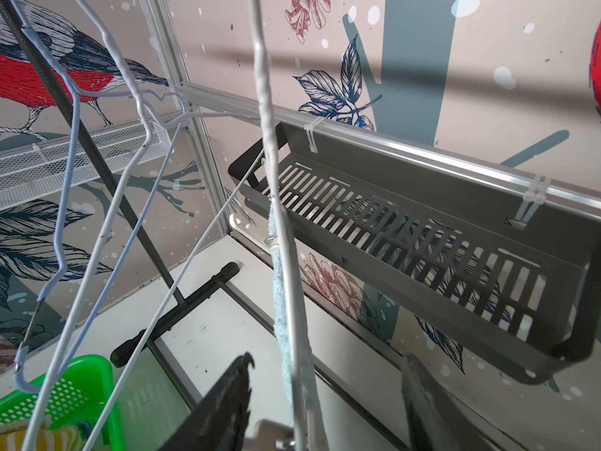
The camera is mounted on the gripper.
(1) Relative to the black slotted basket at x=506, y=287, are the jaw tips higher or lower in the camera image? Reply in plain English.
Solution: The jaw tips are lower in the camera image.
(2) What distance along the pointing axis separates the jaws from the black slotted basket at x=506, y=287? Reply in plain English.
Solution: Moving straight along its axis, the tool tip reaches the level of the black slotted basket at x=506, y=287 after 0.129 m.
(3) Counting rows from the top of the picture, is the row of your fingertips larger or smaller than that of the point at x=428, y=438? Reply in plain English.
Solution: The row number is smaller for the fingertips.
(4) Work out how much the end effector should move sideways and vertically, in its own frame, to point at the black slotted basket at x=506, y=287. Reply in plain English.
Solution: The alignment correction needed for the black slotted basket at x=506, y=287 in gripper coordinates is 0.171 m right and 0.071 m down.
